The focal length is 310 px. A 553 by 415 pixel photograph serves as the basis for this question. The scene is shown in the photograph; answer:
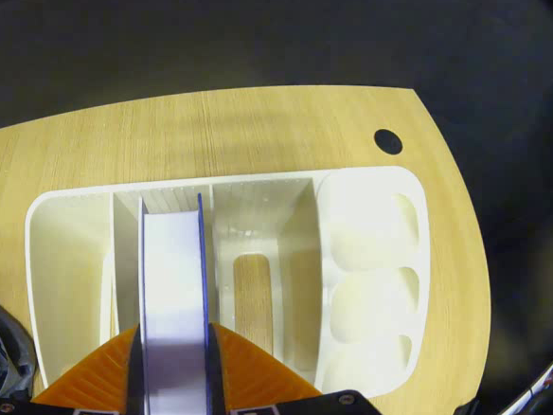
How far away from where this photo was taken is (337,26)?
0.352 m

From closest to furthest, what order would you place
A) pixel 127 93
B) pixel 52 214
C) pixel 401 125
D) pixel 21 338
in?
pixel 52 214
pixel 21 338
pixel 127 93
pixel 401 125

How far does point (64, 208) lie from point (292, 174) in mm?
196

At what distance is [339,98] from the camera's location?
1.701 ft

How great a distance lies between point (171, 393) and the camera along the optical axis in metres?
0.110

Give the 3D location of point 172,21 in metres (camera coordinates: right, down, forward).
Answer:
(-0.104, -0.265, 0.295)

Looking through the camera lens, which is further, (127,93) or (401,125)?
(401,125)

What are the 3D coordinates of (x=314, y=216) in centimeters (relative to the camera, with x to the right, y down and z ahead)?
(3.1, 0.8, 23.7)

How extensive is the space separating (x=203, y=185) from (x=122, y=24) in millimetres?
274

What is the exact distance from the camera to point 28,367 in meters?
0.255

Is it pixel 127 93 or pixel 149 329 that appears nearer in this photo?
pixel 149 329

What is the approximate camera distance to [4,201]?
0.361 metres

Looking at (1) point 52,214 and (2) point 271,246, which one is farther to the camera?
(2) point 271,246

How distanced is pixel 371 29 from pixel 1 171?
695 mm

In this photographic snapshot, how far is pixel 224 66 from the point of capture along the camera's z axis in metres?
0.418

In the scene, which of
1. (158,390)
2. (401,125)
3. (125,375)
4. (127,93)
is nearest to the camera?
(125,375)

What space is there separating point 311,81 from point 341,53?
0.095 metres

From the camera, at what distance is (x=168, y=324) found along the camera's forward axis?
0.127m

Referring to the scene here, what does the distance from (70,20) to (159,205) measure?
290 millimetres

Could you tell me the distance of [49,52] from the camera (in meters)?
0.273

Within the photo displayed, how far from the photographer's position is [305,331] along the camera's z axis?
25.2 cm

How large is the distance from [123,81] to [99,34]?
0.123 meters

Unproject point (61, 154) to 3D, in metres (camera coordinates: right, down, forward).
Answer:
(-0.357, -0.107, 0.409)
